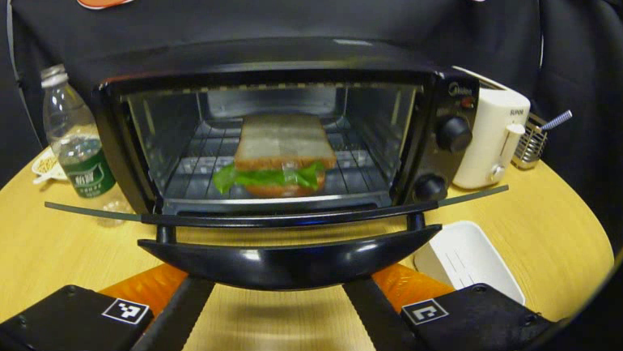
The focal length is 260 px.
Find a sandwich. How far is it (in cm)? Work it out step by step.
Position in the image: (282, 155)
Opposite edges: (235, 156), (334, 156)
Size in the image = 334 - 235 = 99 px
Actual size ≈ 9.6 cm
Distance from the camera = focal length × actual size / size in the image = 260 × 9.6 / 99 = 25.2 cm
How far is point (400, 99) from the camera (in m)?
0.205
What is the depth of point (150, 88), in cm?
16.6
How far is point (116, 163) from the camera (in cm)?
19.6
